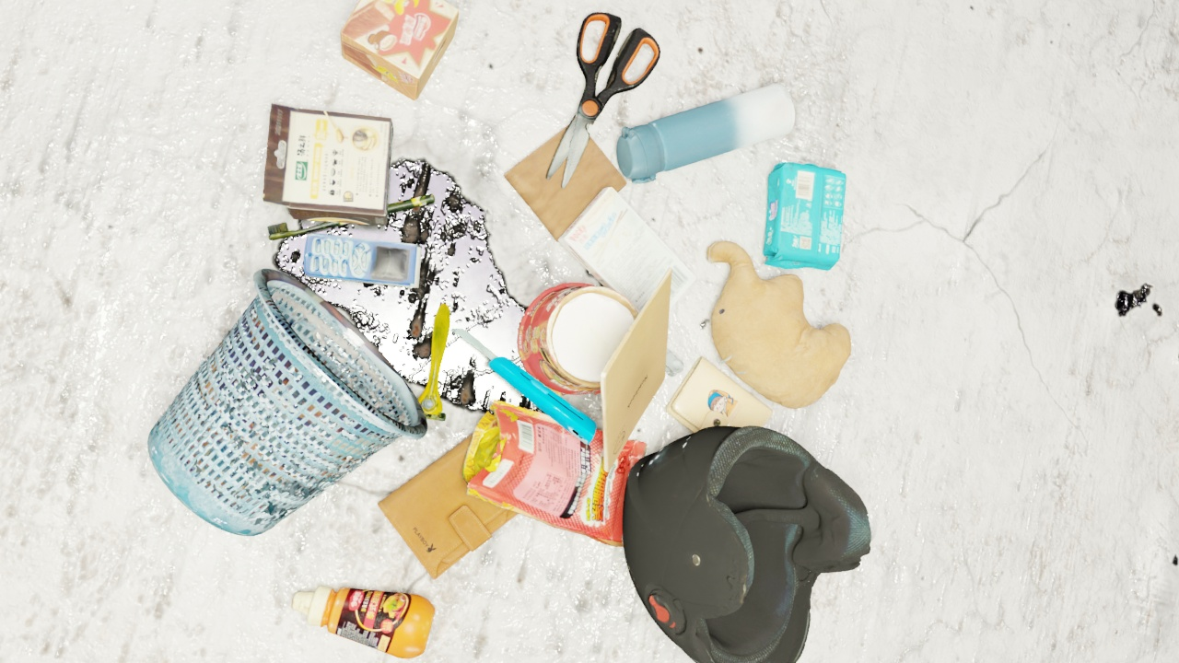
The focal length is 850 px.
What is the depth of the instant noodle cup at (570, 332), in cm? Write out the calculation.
Opposite edges: (606, 287), (554, 391)
Actual size ≈ 13.1 cm
Size in the image = sqrt((606 - 554)^2 + (391 - 287)^2) = 116 px
Depth = focal length * actual size / size in the image = 850 * 13.1 / 116 = 96.0 cm
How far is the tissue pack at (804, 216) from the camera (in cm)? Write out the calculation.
Opposite edges: (804, 163), (804, 267)
Actual size ≈ 12.9 cm
Size in the image = 267 - 163 = 104 px
Depth = focal length * actual size / size in the image = 850 * 12.9 / 104 = 105.4 cm
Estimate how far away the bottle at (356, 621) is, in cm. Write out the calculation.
Opposite edges: (293, 599), (430, 631)
Actual size ≈ 15.0 cm
Size in the image = sqrt((430 - 293)^2 + (631 - 599)^2) = 141 px
Depth = focal length * actual size / size in the image = 850 * 15.0 / 141 = 90.4 cm
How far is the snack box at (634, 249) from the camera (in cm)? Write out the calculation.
Opposite edges: (585, 208), (676, 300)
Actual size ≈ 15.2 cm
Size in the image = sqrt((676 - 585)^2 + (300 - 208)^2) = 129 px
Depth = focal length * actual size / size in the image = 850 * 15.2 / 129 = 100.2 cm
